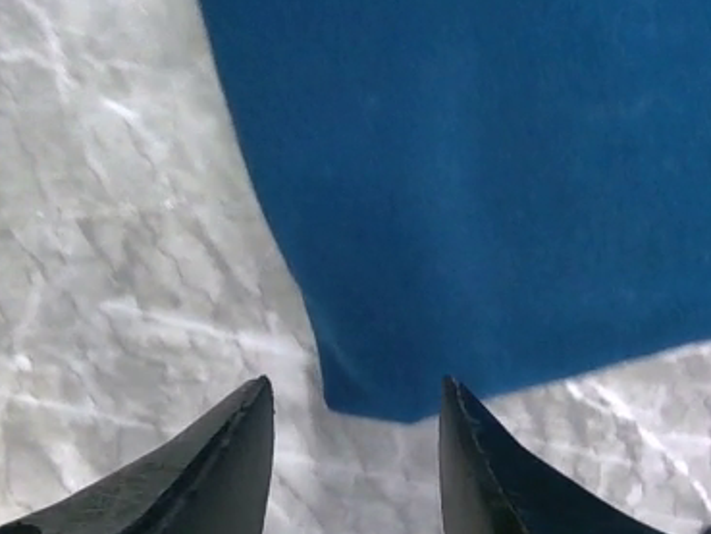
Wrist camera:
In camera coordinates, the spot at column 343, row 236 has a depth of 16.8 cm.
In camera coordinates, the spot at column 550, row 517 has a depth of 8.0 cm.
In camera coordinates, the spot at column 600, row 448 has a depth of 19.0 cm.
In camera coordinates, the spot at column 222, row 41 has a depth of 15.3 cm.
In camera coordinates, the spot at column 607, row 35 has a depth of 15.4 cm.
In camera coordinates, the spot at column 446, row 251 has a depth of 17.0 cm.
